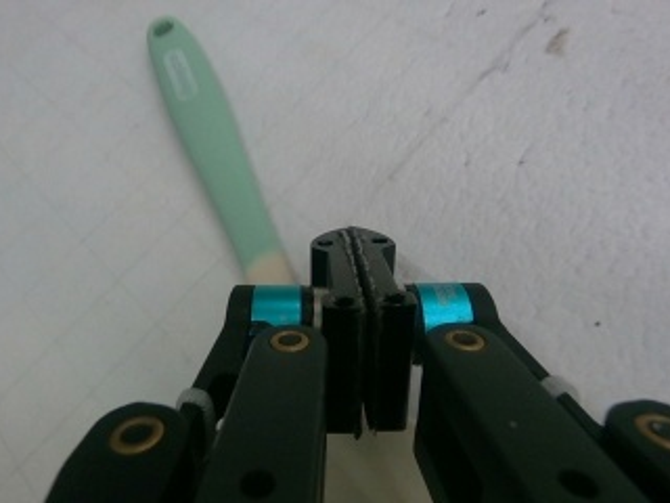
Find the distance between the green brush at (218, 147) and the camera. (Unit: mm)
136 mm
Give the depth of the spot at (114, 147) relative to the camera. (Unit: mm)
147 mm
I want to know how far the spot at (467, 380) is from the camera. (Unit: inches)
2.4 in
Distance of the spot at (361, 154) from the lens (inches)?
5.2 in
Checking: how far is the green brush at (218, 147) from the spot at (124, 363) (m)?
0.068 m
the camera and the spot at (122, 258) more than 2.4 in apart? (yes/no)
yes
